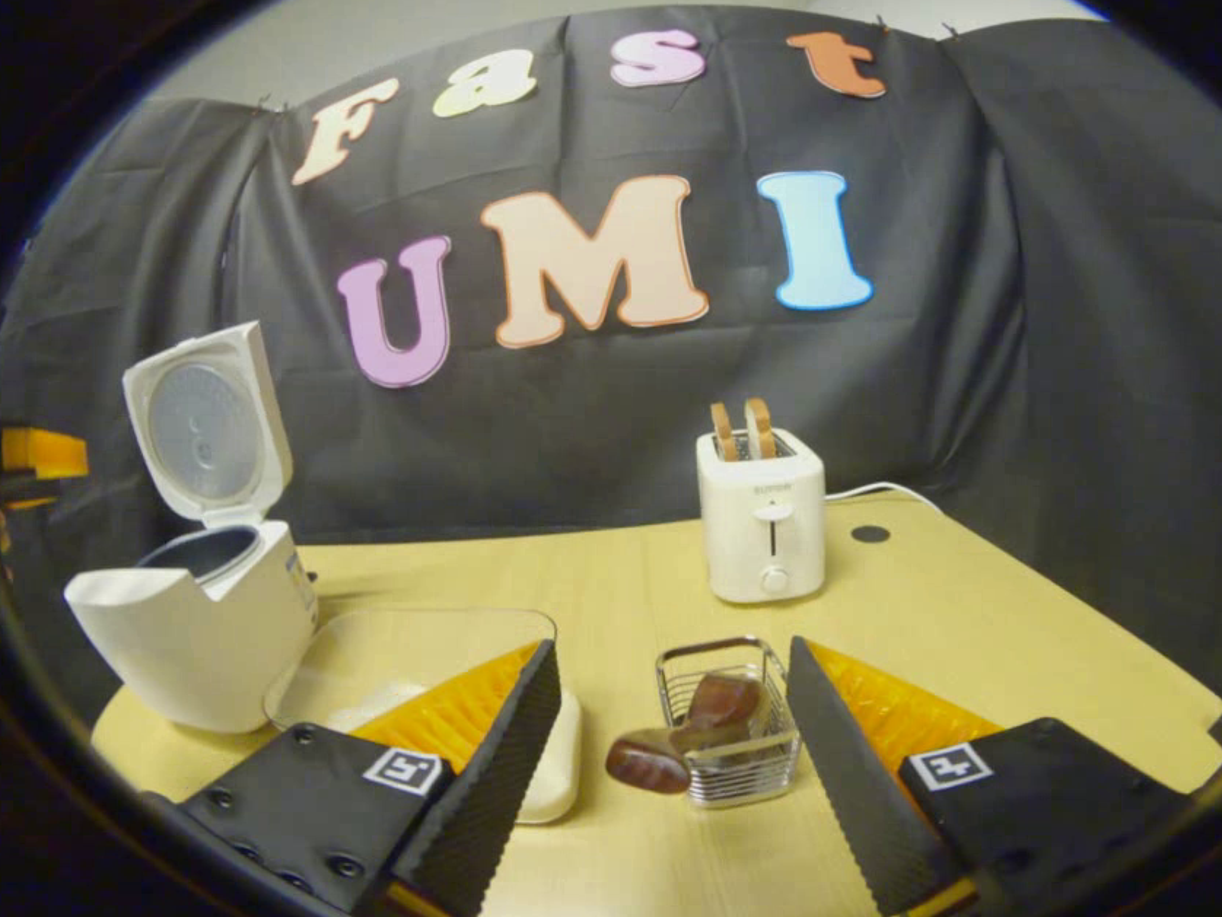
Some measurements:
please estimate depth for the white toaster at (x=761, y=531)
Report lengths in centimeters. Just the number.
45.9

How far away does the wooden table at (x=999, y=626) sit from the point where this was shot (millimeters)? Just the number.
373

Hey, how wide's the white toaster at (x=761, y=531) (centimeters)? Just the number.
12.6

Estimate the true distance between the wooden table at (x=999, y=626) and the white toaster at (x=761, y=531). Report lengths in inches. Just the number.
11.3

